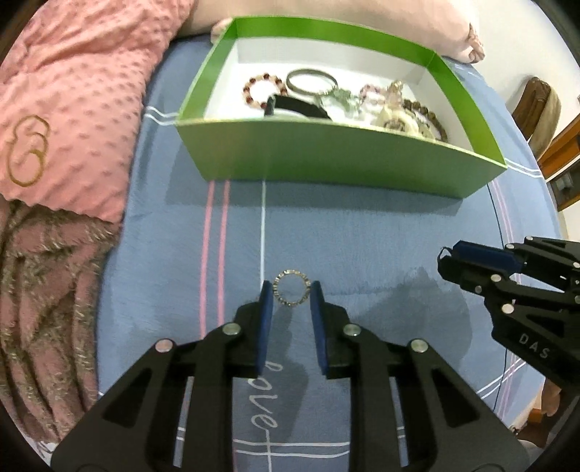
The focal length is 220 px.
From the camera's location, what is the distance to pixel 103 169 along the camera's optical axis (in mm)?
131

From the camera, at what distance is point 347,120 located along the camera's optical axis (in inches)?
8.19

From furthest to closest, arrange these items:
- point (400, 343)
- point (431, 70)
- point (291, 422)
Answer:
point (431, 70), point (400, 343), point (291, 422)

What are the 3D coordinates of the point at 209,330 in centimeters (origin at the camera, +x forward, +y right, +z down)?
(14.6, -5.9, 7.3)

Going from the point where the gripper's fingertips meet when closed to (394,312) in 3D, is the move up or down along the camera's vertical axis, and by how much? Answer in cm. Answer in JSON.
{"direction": "down", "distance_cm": 3.0}

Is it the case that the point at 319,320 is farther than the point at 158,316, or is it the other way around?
the point at 158,316

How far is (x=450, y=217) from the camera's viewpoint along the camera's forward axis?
186 millimetres

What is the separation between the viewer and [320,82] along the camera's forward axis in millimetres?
226

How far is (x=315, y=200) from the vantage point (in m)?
0.181

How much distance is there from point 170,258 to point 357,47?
0.322m

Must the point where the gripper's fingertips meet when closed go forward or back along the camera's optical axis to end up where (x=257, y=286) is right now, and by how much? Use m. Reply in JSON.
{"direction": "forward", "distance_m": 0.028}

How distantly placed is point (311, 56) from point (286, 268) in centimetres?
26.7

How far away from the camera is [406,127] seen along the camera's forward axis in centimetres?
16.4

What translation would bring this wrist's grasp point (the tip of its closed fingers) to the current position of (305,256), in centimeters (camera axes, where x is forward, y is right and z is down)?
(3.7, 1.2, -1.6)

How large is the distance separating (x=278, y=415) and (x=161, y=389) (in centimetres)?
12.9

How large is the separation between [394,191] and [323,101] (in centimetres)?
12.4

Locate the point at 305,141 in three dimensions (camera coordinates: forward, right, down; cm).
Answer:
(13.2, 1.0, -5.6)

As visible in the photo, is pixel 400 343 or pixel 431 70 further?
pixel 431 70

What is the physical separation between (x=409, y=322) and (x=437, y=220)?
102 millimetres

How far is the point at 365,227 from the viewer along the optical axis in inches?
6.96

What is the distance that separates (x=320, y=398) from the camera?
0.440ft

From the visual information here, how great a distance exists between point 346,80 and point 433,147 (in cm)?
17.5

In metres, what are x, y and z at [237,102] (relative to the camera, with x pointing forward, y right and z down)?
(0.207, -0.056, -0.138)

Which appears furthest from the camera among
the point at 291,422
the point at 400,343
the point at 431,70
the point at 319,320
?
the point at 431,70

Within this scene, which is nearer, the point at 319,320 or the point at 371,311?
the point at 319,320

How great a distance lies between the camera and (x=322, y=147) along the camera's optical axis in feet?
0.453

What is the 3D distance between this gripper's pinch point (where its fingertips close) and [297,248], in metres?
0.045
